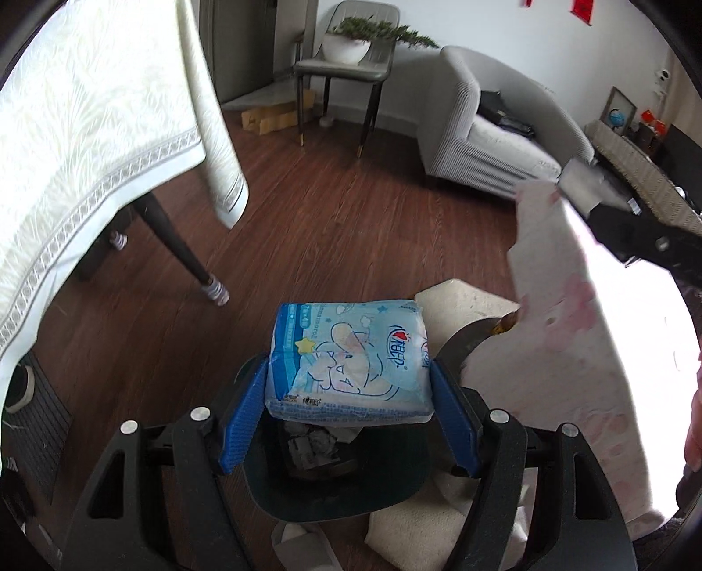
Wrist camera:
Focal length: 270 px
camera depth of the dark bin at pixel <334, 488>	43 cm
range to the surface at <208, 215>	84 cm
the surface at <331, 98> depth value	132 cm
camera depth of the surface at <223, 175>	35 cm
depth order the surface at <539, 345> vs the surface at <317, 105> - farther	the surface at <317, 105>
